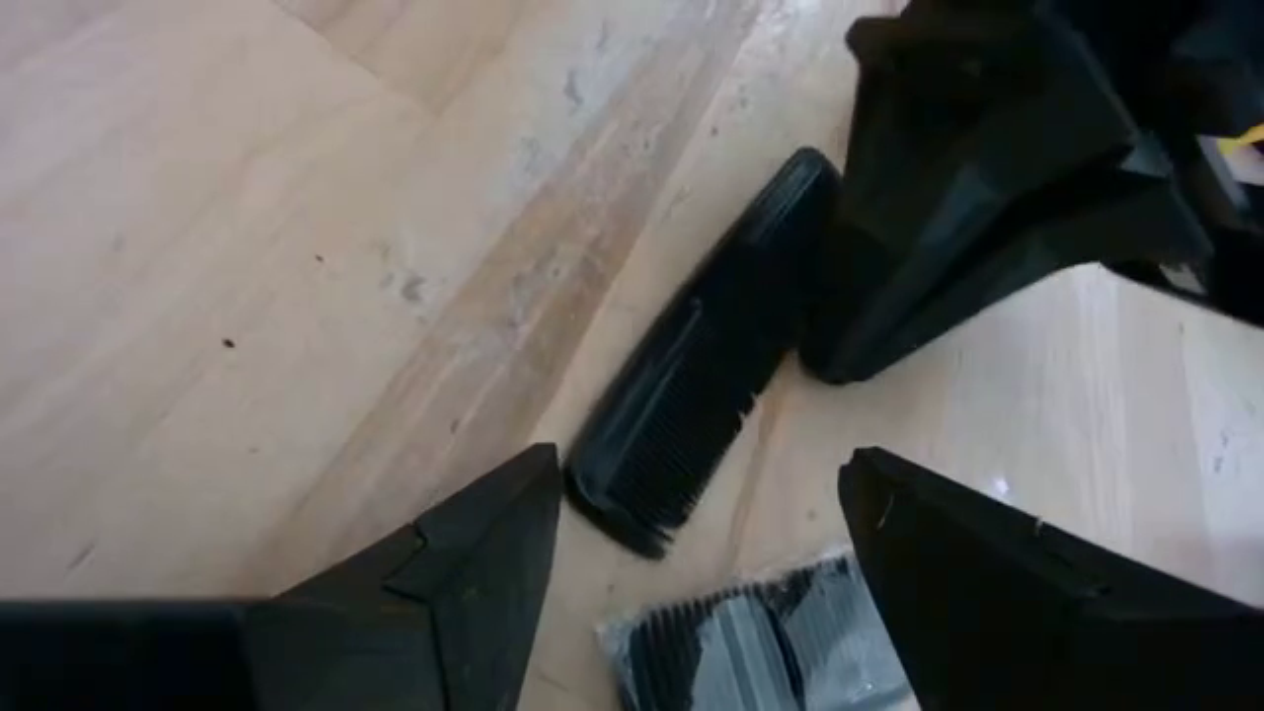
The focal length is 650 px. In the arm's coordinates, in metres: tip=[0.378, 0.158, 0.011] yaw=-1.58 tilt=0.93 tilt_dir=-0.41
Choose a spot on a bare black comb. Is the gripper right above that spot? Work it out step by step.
Bare black comb: pixel (664, 423)
Where the gripper would land: (655, 493)
Error right in the picture ≈ 0.002 m
Error up in the picture ≈ 0.014 m
Picture right, in the arm's axes = (cos(yaw), sin(yaw)) = (cos(-1.58), sin(-1.58)) = (-0.009, -1.000)
Picture up, in the arm's axes = (-sin(yaw), cos(yaw)) = (1.000, -0.009)
Move = error right * picture right + error up * picture up = 0.002 * (-0.009, -1.000) + 0.014 * (1.000, -0.009) = (0.014, -0.002) m
New position = tip + move = (0.378, 0.158) + (0.014, -0.002) = (0.392, 0.156) m
Length of the move = sqrt(0.014^2 + (-0.002)^2) = 0.014 m
Lined up (within 0.02 m)? 0.014 < 0.02, so yes
